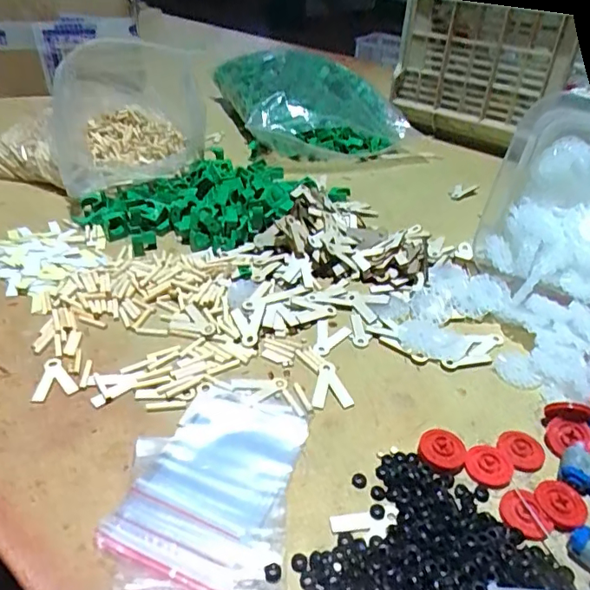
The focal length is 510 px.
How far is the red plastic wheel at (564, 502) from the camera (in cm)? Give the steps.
Edge pixels: (544, 480), (579, 526)
Actual size ≈ 3.8 cm
Size in the image = √((579 − 544)² + (526 − 480)²) = 58 px
Distance from the camera = focal length × actual size / size in the image = 510 × 3.8 / 58 = 33.4 cm
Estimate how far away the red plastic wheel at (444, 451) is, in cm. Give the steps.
Edge pixels: (417, 451), (466, 451)
Actual size ≈ 3.5 cm
Size in the image = 466 − 417 = 49 px
Distance from the camera = focal length × actual size / size in the image = 510 × 3.5 / 49 = 36.4 cm
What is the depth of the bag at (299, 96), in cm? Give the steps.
Edge pixels: (218, 65), (390, 150)
Actual size ≈ 30.9 cm
Size in the image = √((390 − 218)² + (150 − 65)²) = 192 px
Distance from the camera = focal length × actual size / size in the image = 510 × 30.9 / 192 = 82.1 cm
